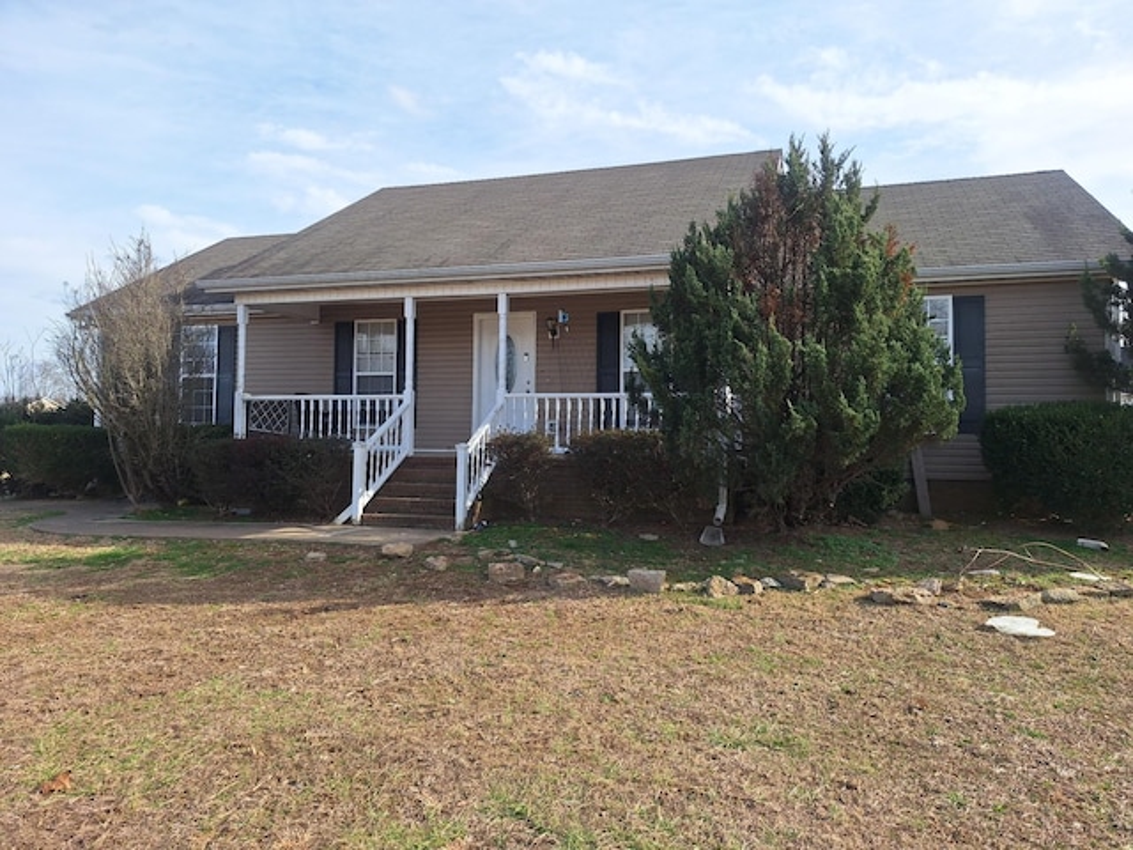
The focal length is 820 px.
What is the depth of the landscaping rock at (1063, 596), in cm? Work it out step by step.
Edge pixels: (1041, 596), (1080, 596)
Real span ≈ 28.8 cm
Span in the image = 1080 - 1041 = 39 px
Distance = focal length · real span / span in the image = 820 · 28.8 / 39 = 605.5 cm
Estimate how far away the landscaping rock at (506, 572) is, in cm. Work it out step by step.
Edge pixels: (486, 572), (525, 572)
Real span ≈ 32.9 cm
Span in the image = 525 - 486 = 39 px
Distance = focal length · real span / span in the image = 820 · 32.9 / 39 = 691.7 cm
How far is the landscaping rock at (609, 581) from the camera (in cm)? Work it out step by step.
Edge pixels: (590, 581), (629, 581)
Real span ≈ 31.7 cm
Span in the image = 629 - 590 = 39 px
Distance = focal length · real span / span in the image = 820 · 31.7 / 39 = 666.5 cm
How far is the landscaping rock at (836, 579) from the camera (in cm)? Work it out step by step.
Edge pixels: (820, 582), (856, 582)
Real span ≈ 29.6 cm
Span in the image = 856 - 820 = 36 px
Distance = focal length · real span / span in the image = 820 · 29.6 / 36 = 674.2 cm
